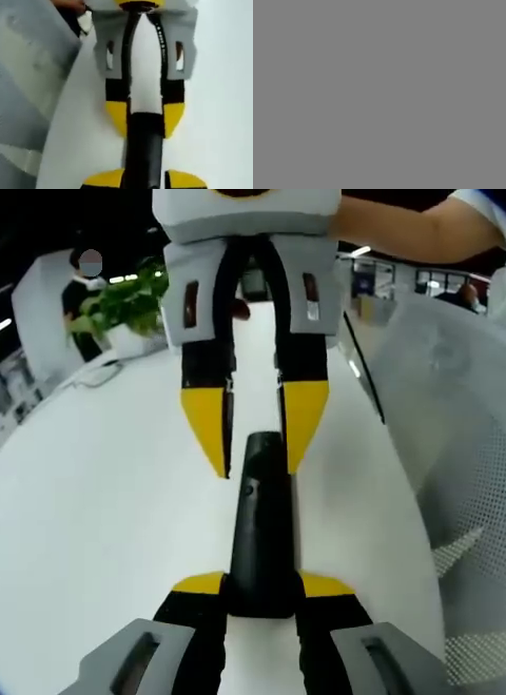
What's the camera depth reading for the remote at (144, 162)? Give it in m.
Estimated at 0.159 m.
how far away is point (51, 155) from the camera in this shot
Give it in m.
About 0.176 m from the camera.
What distance is point (171, 122) from the camera at? Give it in m.
The depth is 0.164 m.
